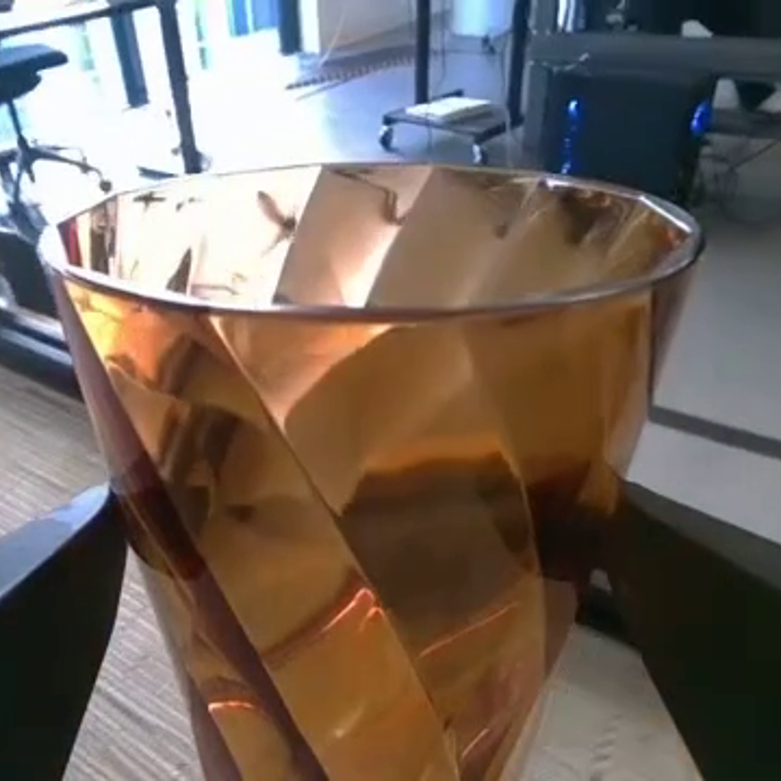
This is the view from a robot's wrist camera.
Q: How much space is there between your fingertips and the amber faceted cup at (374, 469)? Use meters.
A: About 0.035 m.
